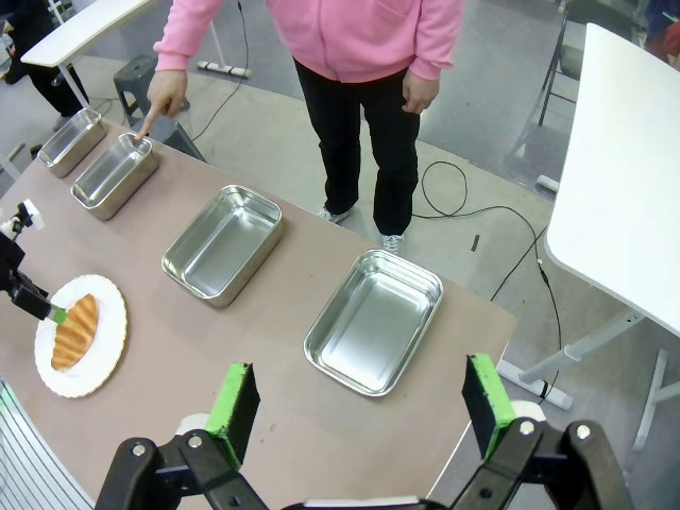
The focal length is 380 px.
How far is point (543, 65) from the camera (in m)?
2.287
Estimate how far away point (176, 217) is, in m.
0.660
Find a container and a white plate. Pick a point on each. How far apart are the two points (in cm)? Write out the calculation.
Container: pixel (367, 334), depth ≈ 53.7 cm
White plate: pixel (77, 381), depth ≈ 50.5 cm
Offset across the image ≈ 48.0 cm
Depth offset = 53.7 - 50.5 = 3.2 cm
Straight-line distance = √(offset across the image² + depth offset²) = √(48.0² + 3.2²) = 48.1 cm
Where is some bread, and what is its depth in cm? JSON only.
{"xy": [74, 339], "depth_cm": 51.5}
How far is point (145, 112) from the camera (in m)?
2.008
